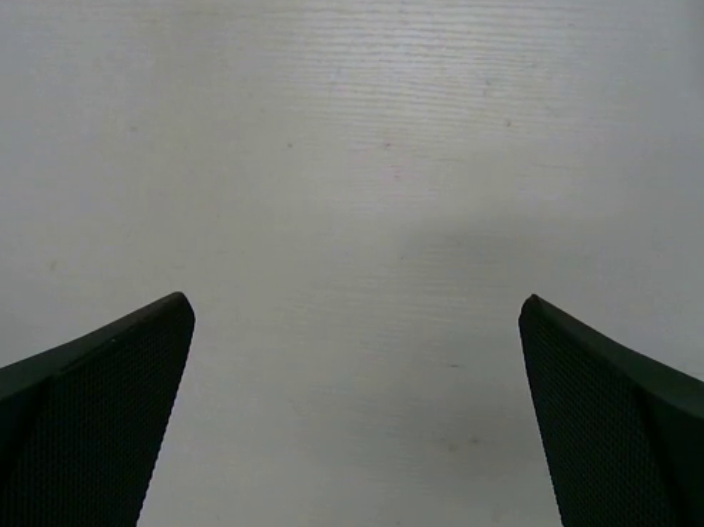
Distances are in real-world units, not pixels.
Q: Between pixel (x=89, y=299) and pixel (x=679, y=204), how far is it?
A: 0.395 metres.
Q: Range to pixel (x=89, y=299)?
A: 0.413 metres.
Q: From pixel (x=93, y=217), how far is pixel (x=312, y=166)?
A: 0.163 metres.
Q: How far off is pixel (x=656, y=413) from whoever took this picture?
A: 0.078 metres.
